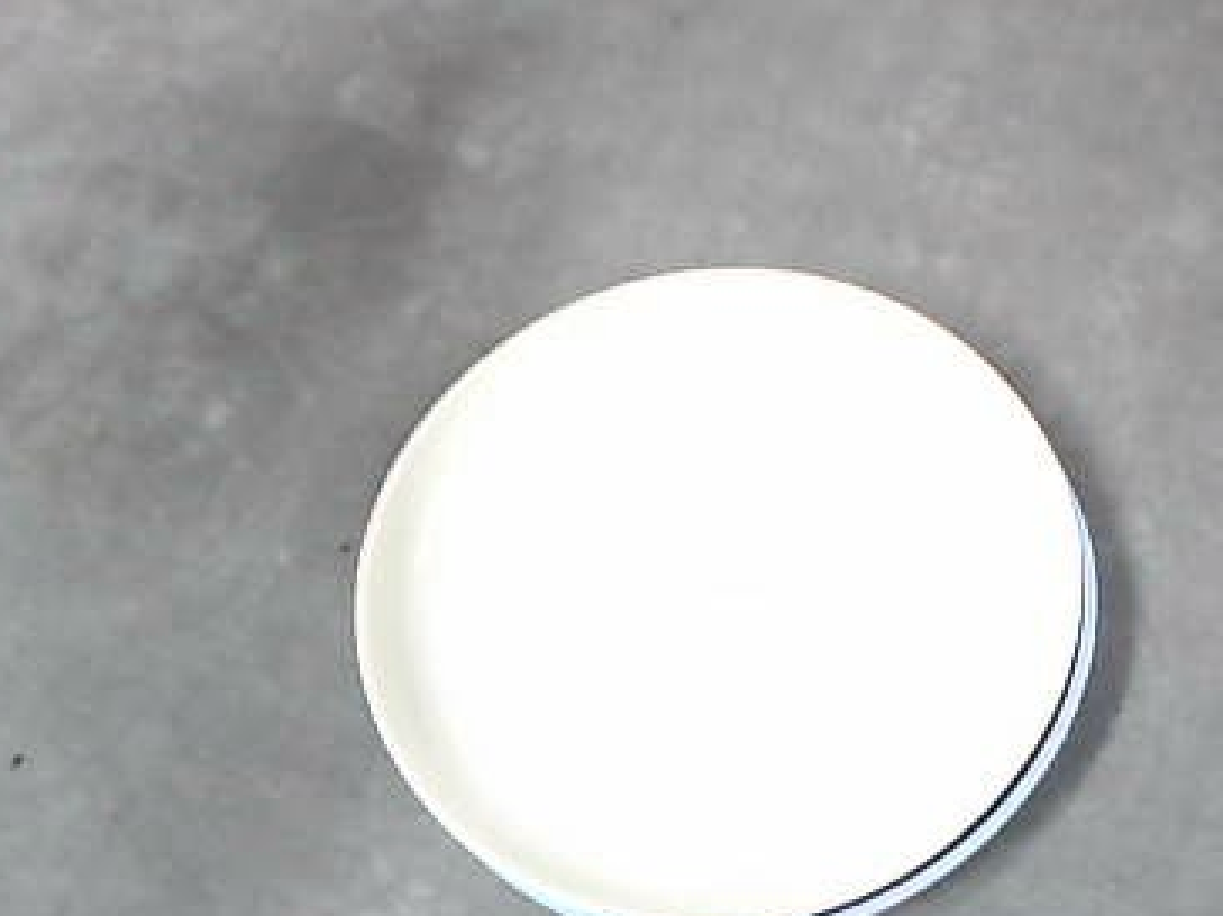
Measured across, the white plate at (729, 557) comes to 20.4 centimeters.
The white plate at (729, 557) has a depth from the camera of 45.8 centimeters.
